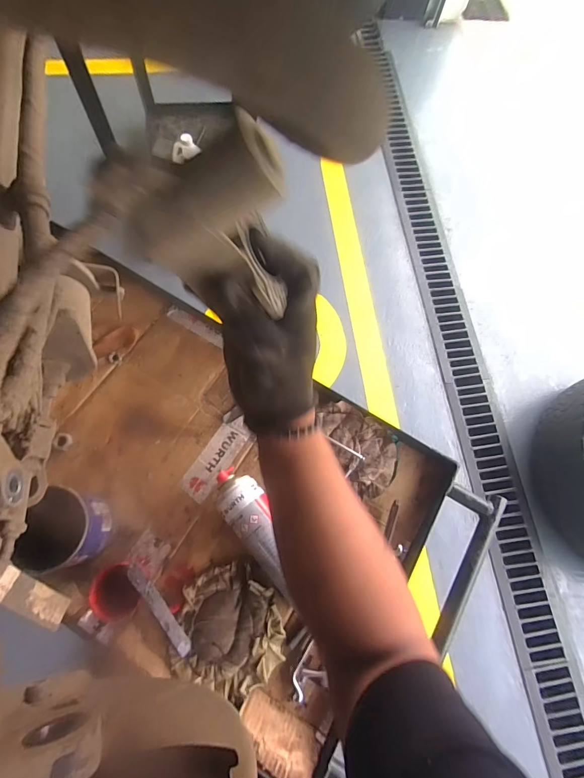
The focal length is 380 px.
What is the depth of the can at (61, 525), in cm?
50.4
